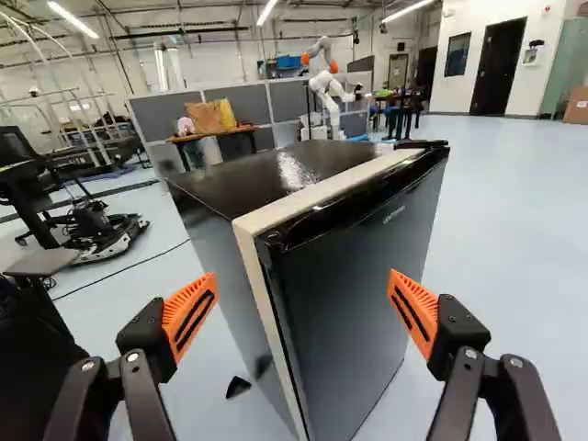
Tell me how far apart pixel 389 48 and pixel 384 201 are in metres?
9.391

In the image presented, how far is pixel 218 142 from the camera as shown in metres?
2.968

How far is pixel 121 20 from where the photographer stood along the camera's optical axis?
4.804m

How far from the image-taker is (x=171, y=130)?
2.671m

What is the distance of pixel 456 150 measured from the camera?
10.830ft

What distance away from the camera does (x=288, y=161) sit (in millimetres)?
464

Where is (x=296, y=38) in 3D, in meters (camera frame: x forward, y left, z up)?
(6.360, 0.197, 5.646)

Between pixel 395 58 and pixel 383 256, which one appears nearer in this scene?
pixel 383 256

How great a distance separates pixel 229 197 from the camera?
32.1 cm

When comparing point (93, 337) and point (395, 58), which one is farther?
point (395, 58)

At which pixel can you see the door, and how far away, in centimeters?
(359,294), 36.4 centimeters

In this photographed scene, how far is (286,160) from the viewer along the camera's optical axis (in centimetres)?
47.3

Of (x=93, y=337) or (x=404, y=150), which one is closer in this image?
(x=404, y=150)

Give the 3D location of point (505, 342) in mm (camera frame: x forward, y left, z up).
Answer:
(843, -801, -444)

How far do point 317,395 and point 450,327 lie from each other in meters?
0.359

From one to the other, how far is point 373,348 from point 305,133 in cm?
261.8

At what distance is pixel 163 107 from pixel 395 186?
10.292 ft

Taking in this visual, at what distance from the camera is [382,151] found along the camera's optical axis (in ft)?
1.500
